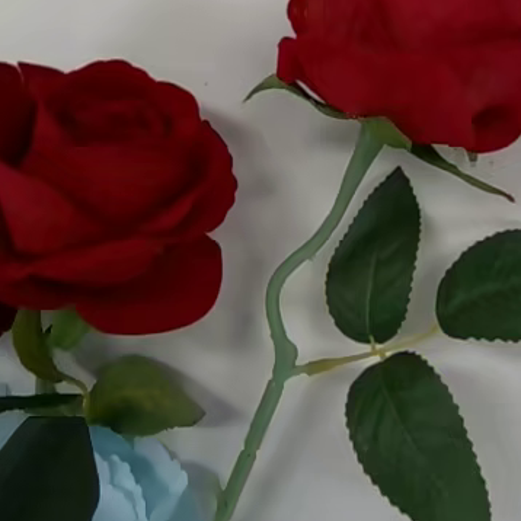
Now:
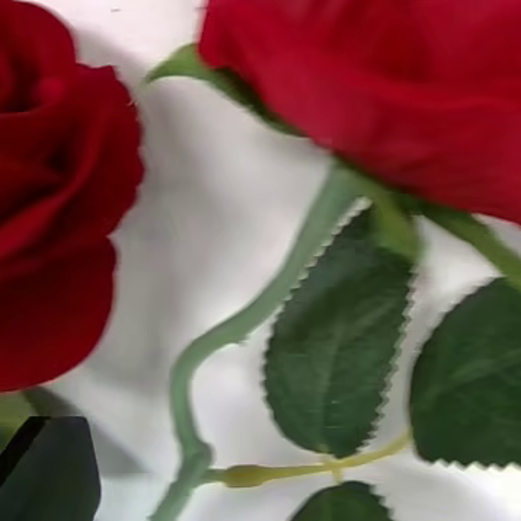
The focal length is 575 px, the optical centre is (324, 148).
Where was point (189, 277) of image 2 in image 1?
[267, 257]
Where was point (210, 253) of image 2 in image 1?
[281, 238]
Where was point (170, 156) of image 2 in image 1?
[249, 175]
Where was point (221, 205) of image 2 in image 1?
[286, 203]
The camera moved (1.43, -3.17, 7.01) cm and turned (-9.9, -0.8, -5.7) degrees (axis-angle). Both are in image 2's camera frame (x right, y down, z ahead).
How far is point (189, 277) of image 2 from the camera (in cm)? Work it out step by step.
Same point in image 1: (267, 257)
Lens distortion: small
Without the rotation = (267, 257) rotated by (9.9, 0.8, 5.7) degrees = (271, 151)
Parallax in y = 151 − 277 = -126 px
Pixels from centre = 151 − 148 = 3 px
Depth = (focal length × move down − pixels from centre × move ahead) ÷ parallax = (575 × (-3.17) − 3 × 7.01) ÷ (-126) = (-1822.75 − 21.03) ÷ (-126) = -1843.78 ÷ (-126) = 14.6 cm
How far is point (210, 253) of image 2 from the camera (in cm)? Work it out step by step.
Same point in image 1: (281, 238)
Lens distortion: small
Without the rotation = (281, 238) rotated by (9.9, 0.8, 5.7) degrees = (286, 134)
Parallax in y = 134 − 253 = -119 px
Pixels from centre = 134 − 148 = -14 px
Depth = (focal length × move down − pixels from centre × move ahead) ÷ parallax = (575 × (-3.17) − (-14) × 7.01) ÷ (-119) = (-1822.75 − (-98.14)) ÷ (-119) = -1724.61 ÷ (-119) = 14.5 cm
